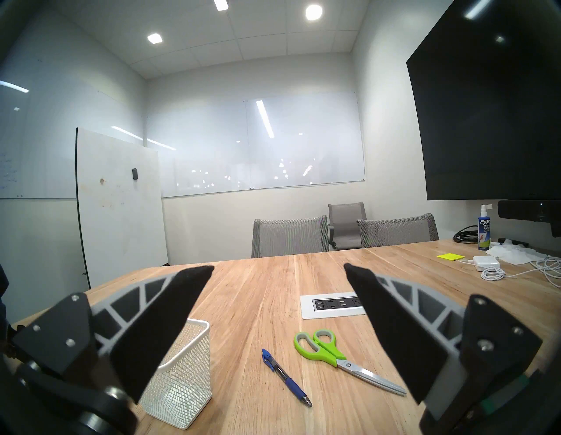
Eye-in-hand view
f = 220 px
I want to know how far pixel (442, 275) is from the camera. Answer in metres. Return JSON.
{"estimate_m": 0.58}

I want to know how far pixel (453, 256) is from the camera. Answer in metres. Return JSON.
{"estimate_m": 0.72}

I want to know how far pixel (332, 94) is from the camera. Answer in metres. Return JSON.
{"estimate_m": 2.69}

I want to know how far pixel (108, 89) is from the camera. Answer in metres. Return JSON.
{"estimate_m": 2.11}

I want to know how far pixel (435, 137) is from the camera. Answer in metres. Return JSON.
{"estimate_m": 1.10}

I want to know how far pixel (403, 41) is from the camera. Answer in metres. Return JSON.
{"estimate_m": 1.38}

